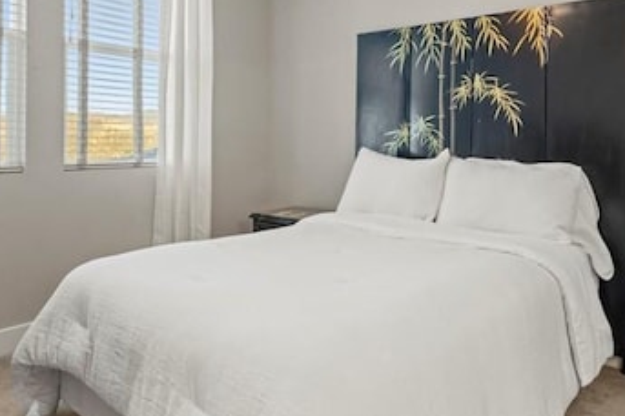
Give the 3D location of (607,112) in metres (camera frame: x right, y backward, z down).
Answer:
(1.49, -2.55, -0.49)

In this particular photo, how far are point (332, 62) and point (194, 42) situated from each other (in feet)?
3.31

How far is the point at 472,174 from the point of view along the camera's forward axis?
273 cm

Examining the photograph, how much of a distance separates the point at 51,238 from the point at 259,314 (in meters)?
2.16

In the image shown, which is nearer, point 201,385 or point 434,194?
point 201,385

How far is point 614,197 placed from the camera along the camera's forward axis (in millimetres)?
2569

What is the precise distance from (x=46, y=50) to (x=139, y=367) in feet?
7.16

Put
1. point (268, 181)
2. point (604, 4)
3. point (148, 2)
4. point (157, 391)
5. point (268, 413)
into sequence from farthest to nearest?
point (268, 181)
point (148, 2)
point (604, 4)
point (157, 391)
point (268, 413)

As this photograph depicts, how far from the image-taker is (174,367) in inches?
57.1

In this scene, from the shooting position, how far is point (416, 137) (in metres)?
3.31

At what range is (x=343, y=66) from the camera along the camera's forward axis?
375cm

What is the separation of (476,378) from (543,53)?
1958mm

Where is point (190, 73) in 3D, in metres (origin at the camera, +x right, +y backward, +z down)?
(-0.83, -3.52, -0.92)

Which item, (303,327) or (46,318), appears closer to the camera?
(303,327)

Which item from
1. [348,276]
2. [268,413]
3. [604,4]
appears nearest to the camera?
[268,413]

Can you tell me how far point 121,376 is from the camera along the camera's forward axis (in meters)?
1.64

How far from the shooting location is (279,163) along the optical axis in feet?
14.0

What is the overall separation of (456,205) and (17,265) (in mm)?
2411

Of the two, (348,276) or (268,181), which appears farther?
(268,181)

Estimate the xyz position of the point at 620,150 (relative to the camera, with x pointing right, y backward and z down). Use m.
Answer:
(1.53, -2.53, -0.29)

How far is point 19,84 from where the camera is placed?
113 inches

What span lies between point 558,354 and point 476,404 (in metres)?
0.64

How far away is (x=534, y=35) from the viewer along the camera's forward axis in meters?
2.73
